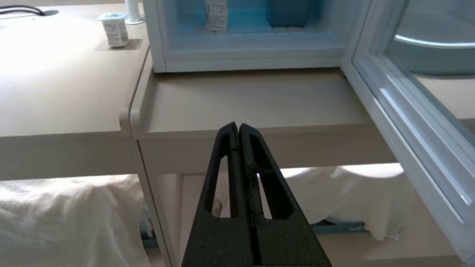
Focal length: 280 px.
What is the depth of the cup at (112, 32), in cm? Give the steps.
Physical size ≈ 6.9 cm
Opposite edges: (111, 13), (113, 46)
Size in the image = √((113 − 111)² + (46 − 13)²) = 33 px
Distance from the camera = focal length × physical size ÷ size in the image = 280 × 6.9 ÷ 33 = 58.5 cm
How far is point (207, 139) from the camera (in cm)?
42.6
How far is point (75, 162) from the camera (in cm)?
45.6
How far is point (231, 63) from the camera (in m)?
0.509
